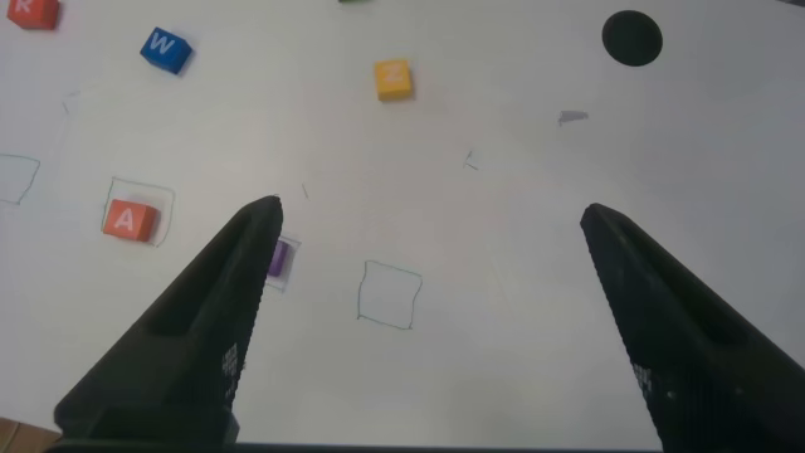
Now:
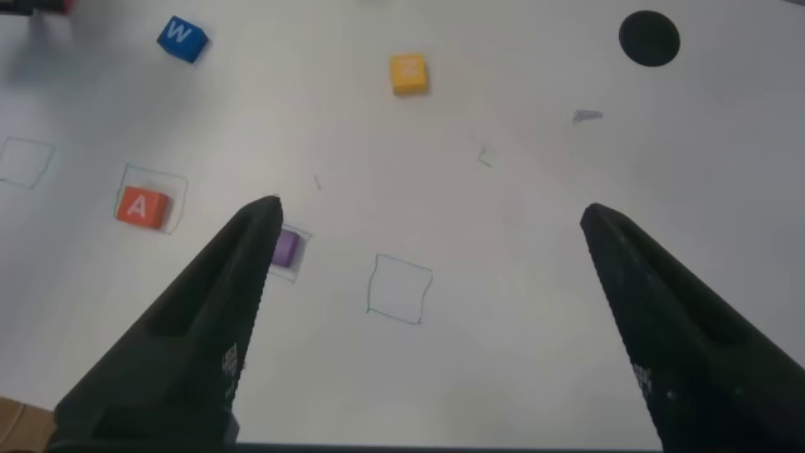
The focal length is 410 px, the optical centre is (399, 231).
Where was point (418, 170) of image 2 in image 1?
[405, 175]
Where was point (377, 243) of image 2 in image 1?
[366, 250]
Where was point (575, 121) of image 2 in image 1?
[560, 122]
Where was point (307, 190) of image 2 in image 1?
[295, 198]
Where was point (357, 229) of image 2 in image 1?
[346, 236]
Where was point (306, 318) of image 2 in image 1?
[296, 327]
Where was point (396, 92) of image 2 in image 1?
[382, 98]
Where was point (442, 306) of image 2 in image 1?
[432, 311]
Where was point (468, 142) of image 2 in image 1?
[455, 146]
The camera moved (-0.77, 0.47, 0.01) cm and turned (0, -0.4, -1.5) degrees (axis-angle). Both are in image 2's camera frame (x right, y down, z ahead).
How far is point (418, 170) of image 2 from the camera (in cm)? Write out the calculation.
Same point in image 1: (405, 175)
Lens distortion: small
With the camera's turn undone = (405, 175) rotated by (0, 0.4, 1.5) degrees = (409, 175)
Shift in x = 409 - 418 = -9 px, too small to triangulate
Estimated depth ≈ 36.1 cm
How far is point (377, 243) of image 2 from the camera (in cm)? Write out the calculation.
Same point in image 1: (366, 250)
Lens distortion: small
With the camera's turn undone = (366, 250) rotated by (0, 0.4, 1.5) degrees = (368, 249)
Shift in x = 368 - 377 = -9 px, too small to triangulate
Estimated depth ≈ 35.0 cm
